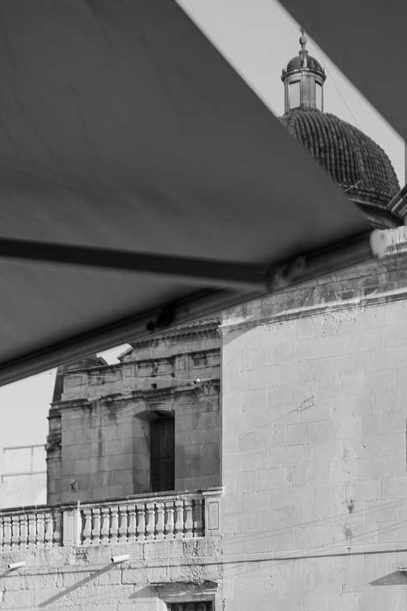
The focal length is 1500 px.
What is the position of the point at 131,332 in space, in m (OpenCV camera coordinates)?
(-0.31, 0.12, 6.56)

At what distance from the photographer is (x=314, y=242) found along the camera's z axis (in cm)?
560

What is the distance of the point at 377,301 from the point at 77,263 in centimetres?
2310

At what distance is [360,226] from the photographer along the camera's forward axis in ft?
17.6

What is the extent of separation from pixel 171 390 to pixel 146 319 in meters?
33.9

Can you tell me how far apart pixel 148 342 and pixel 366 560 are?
14.0 meters

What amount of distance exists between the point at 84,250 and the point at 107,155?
60 cm

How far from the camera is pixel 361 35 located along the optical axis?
470cm

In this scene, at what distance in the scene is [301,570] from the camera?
1126 inches

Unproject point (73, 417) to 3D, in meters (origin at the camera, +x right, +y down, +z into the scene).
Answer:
(-3.65, 3.14, 42.03)

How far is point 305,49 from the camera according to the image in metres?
50.5

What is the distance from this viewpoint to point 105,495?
40.7 m

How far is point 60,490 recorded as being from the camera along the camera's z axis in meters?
41.8

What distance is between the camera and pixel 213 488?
3058cm

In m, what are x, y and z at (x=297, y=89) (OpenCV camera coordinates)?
(3.12, -7.09, 50.36)

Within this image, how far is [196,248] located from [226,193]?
1.69ft

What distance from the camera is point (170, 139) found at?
521cm

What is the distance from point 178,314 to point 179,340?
113ft
